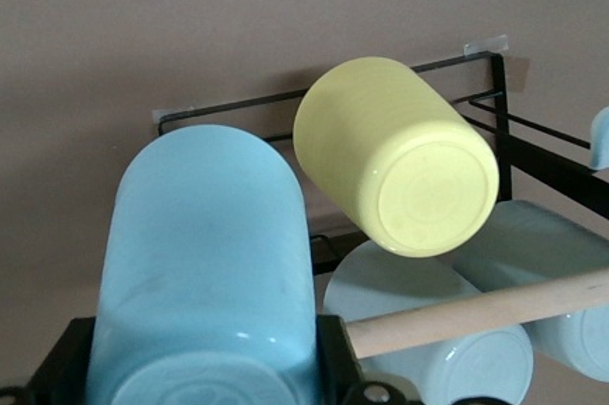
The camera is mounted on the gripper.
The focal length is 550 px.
If the yellow cup located at (383, 142) were knocked directly away from the light blue cup located at (201, 373), would it slide toward the left or right edge of the picture?
Answer: right
Would the light blue cup located at (201, 373) have to move leftward in the image to sit directly above or below the yellow cup located at (383, 142)?
Answer: no
If you ran a tape measure from the lens to each object, which of the light blue cup located at (201, 373) or the yellow cup located at (383, 142) would give the larger reading?
Answer: the yellow cup
